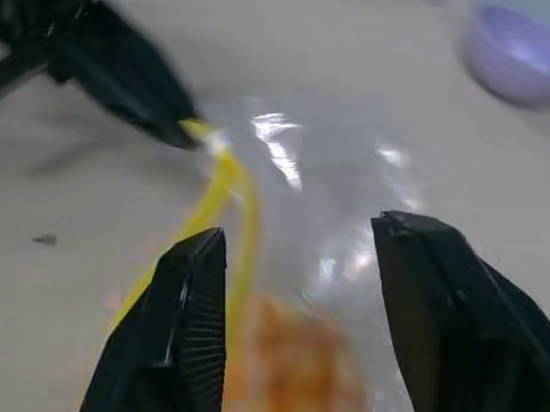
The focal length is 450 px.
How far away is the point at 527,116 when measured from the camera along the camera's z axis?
0.500m

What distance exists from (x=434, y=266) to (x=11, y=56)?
20.0cm

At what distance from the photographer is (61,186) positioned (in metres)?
0.251

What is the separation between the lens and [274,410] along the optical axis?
217mm

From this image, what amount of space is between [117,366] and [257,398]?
0.556 feet

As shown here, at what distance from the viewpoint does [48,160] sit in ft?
0.847

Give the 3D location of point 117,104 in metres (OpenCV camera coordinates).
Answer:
(-0.066, -0.043, 0.187)

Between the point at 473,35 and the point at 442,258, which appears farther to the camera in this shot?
the point at 473,35

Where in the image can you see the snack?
(293, 383)

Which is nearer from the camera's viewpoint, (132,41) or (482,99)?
(132,41)

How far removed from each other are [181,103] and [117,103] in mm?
27

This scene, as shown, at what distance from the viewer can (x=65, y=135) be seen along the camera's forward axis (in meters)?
0.273

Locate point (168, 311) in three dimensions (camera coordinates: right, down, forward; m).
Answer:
(-0.016, 0.016, 0.068)

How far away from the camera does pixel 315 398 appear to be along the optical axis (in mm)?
227

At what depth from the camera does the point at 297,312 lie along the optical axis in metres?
0.253

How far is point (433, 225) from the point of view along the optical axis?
80 mm

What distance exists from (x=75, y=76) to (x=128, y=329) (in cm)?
15.9
